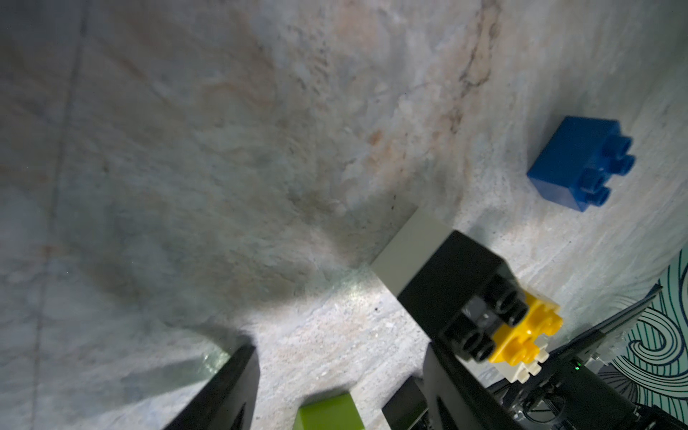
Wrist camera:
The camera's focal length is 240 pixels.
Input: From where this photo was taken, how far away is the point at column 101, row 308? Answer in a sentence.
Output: The camera sees the point at column 101, row 308 at a depth of 6.7 centimetres.
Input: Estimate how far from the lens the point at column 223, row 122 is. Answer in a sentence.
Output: The range from the camera to the point at column 223, row 122 is 6.1 centimetres.
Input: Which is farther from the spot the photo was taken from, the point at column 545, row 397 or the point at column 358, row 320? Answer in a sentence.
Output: Of the point at column 545, row 397 and the point at column 358, row 320, the one with the larger depth is the point at column 545, row 397.
